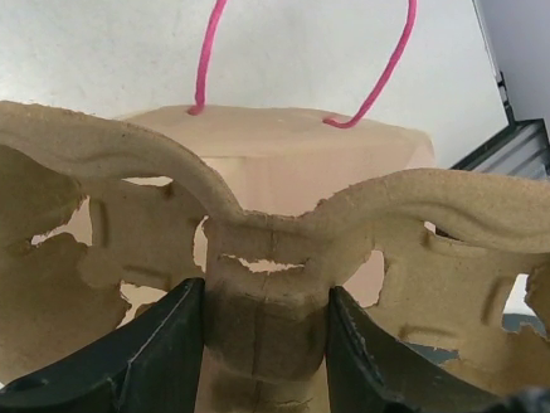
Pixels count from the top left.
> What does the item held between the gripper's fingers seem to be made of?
Molded paper pulp or cardboard
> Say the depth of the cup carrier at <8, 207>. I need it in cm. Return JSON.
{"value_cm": 14.3}
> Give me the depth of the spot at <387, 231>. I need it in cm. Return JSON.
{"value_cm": 13.9}
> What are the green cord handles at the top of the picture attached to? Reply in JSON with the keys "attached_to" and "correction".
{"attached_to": "a light tan paper bag or similar container", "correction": "the cord handles are pink, not green"}
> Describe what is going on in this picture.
Two black gripper fingers are pinching the middle of a brown molded carrier with torn-looking holes in it. Behind it is a light tan bag-like object with pink cord handles, resting on a pale surface. Part of a dark-framed object shows at the right edge.
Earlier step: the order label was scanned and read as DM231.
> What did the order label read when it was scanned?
DM231
